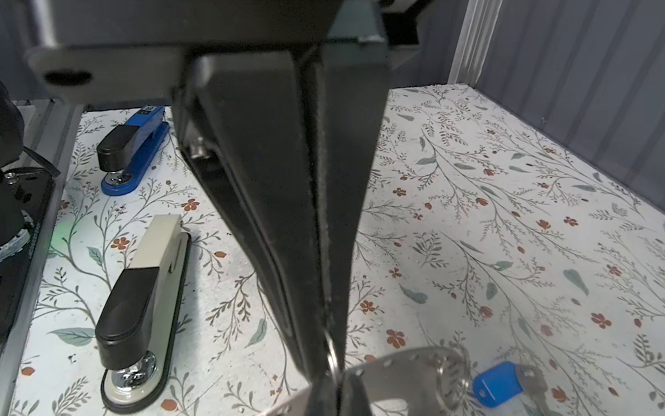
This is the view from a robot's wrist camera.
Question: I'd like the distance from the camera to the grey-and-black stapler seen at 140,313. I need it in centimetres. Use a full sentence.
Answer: Seen from the camera, the grey-and-black stapler seen at 140,313 lies at a depth of 25.2 centimetres.

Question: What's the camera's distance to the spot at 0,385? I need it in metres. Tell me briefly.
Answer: The depth of the spot at 0,385 is 0.271 metres.

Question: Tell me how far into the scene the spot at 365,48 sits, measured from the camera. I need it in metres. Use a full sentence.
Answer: The distance from the camera to the spot at 365,48 is 0.085 metres.

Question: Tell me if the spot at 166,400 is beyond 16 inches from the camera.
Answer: no

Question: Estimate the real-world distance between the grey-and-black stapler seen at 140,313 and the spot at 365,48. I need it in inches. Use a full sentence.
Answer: The vector from the grey-and-black stapler seen at 140,313 to the spot at 365,48 has a length of 9.2 inches.

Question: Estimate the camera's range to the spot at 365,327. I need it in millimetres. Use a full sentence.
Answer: In this image, the depth of the spot at 365,327 is roughly 327 millimetres.

